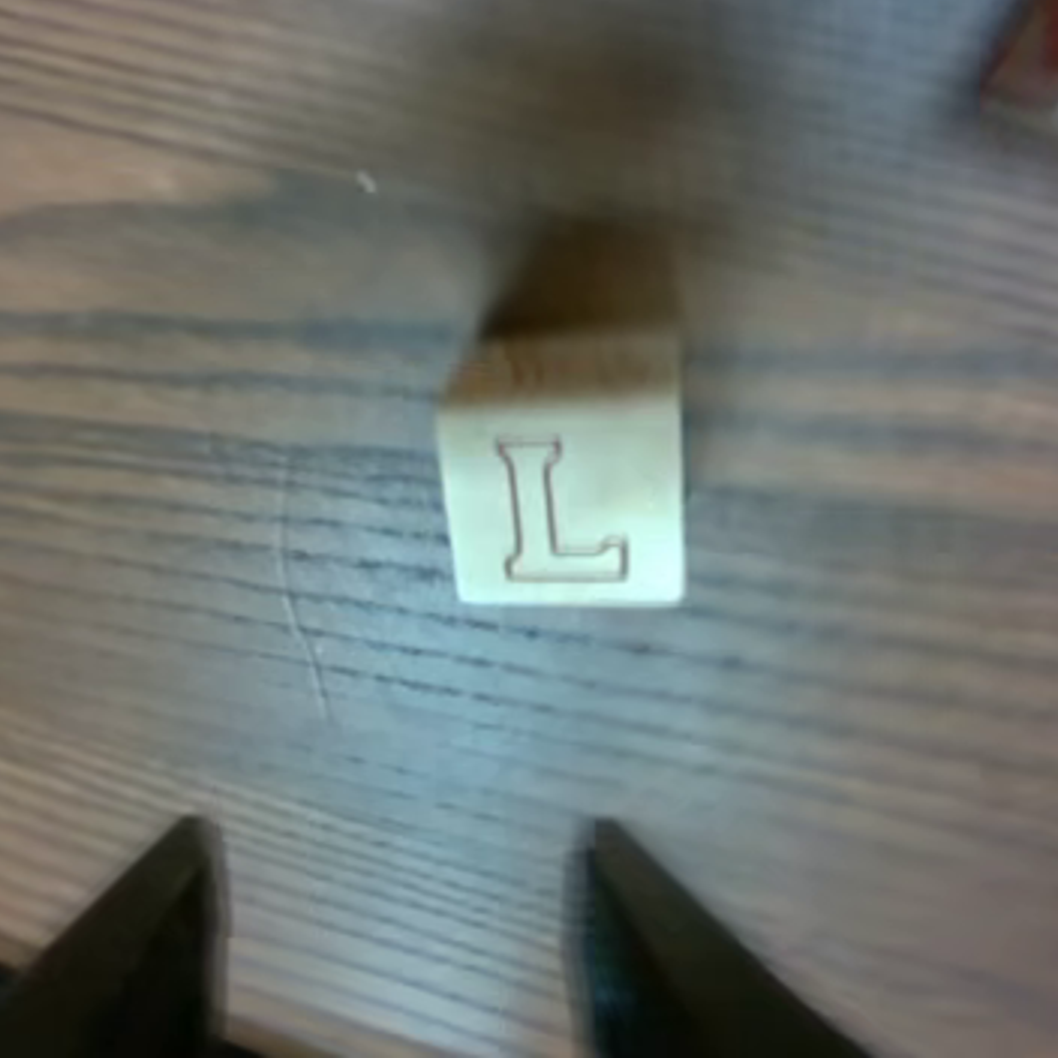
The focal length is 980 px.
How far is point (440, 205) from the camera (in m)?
0.142
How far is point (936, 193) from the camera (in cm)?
12.5
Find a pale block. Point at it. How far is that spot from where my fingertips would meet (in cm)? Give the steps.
Where the fingertips would meet: at (391, 870), depth ≈ 9.5 cm
Pale block: at (560, 422), depth ≈ 11.8 cm
Forward = object depth - fingertip depth = 11.8 - 9.5 = 2.3 cm
Right of the fingertips ≈ 2.0 cm
Down from the fingertips ≈ -4.6 cm
Total distance = sqrt(forward^2 + right^2 + down^2) = sqrt(2.3^2 + 2.0^2 + (-4.6)^2) = 5.5 cm
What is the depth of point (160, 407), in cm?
16.7
